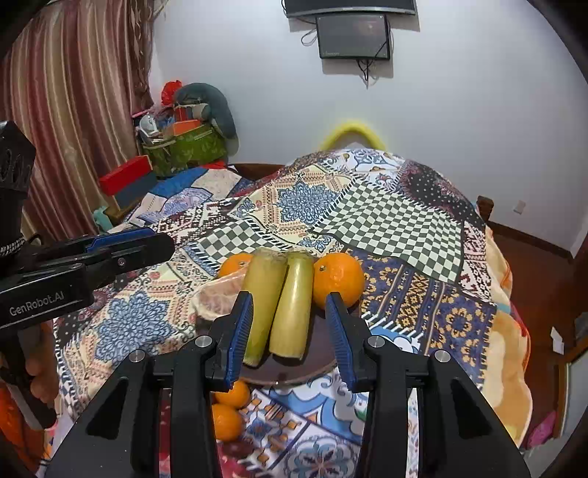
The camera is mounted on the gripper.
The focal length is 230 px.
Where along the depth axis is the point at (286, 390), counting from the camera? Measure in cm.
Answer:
18.7 cm
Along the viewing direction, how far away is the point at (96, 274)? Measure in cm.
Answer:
8.0 cm
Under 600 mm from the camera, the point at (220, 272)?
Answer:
Yep
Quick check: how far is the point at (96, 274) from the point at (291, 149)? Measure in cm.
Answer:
155.8 cm
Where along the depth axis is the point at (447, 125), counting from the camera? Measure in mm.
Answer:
916 mm
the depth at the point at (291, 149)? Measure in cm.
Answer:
148.0 cm
